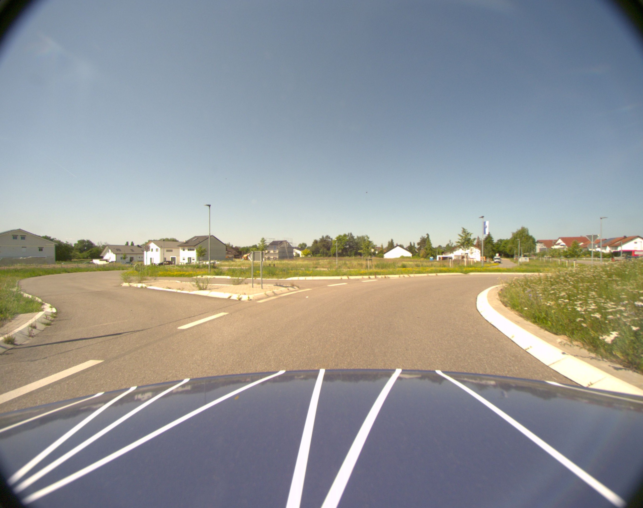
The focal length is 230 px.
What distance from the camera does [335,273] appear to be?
18.0m

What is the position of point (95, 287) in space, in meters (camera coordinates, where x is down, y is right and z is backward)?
(1.98, -14.44, -14.37)

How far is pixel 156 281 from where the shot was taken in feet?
50.5

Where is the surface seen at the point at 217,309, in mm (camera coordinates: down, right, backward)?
(1741, -3450, -7374)

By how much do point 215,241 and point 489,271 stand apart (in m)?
69.2

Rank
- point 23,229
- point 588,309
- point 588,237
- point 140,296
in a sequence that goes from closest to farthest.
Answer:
point 588,309 → point 140,296 → point 588,237 → point 23,229

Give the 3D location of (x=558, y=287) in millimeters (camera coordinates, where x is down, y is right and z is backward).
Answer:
(996, 7555, -7231)

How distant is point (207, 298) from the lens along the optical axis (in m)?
9.29

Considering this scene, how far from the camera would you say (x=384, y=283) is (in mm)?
14265

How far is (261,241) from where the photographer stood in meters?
31.7

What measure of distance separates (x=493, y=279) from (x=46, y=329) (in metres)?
22.7

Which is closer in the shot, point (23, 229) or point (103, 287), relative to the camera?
point (103, 287)

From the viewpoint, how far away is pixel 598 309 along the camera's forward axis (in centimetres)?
440

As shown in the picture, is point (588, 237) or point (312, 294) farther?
point (588, 237)

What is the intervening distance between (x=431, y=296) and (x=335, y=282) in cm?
649

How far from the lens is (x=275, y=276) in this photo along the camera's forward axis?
1688 centimetres

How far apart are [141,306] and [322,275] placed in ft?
35.9

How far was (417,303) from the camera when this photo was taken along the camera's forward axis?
7.99 meters

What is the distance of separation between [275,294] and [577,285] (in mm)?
10045

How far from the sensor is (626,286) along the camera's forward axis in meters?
5.56

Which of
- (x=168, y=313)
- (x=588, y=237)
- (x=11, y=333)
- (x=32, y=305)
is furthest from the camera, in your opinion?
(x=588, y=237)

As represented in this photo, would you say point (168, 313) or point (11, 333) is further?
point (168, 313)

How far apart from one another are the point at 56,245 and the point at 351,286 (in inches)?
3458
